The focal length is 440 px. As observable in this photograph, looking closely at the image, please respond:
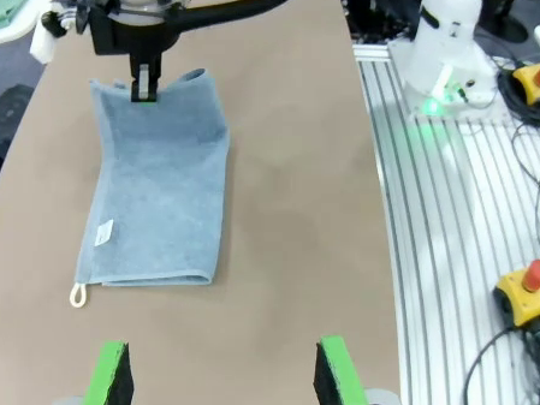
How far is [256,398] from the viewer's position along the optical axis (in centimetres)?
43.9

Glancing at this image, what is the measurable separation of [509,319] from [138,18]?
25.98 inches

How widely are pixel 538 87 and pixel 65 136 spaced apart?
0.946 m

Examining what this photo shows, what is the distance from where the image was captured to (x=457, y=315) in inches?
24.51

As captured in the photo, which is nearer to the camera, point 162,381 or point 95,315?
point 162,381

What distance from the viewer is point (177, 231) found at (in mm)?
554

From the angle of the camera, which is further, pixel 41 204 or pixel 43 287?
pixel 41 204

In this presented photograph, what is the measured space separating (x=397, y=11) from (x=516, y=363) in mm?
2200

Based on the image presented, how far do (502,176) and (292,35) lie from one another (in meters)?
0.475

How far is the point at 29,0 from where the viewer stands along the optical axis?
3.170ft

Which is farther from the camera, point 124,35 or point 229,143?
point 229,143

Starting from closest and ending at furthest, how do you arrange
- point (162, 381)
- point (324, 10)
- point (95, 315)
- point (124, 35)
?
point (124, 35), point (162, 381), point (95, 315), point (324, 10)

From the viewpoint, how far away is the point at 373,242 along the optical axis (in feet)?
1.770

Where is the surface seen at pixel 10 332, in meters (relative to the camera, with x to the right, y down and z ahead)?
(-0.336, 0.165, 0.479)

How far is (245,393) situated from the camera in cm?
44.2

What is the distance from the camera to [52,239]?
0.553 metres

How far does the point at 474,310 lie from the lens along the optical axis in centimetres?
62.5

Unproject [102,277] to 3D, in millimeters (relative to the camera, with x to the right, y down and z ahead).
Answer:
(-211, 93, 519)

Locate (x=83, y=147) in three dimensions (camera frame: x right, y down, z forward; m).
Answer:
(-0.292, -0.092, 0.643)

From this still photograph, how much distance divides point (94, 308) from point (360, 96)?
50.6 cm

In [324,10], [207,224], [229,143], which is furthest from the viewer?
[324,10]

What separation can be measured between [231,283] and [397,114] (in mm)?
525

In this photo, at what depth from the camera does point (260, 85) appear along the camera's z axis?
0.698m
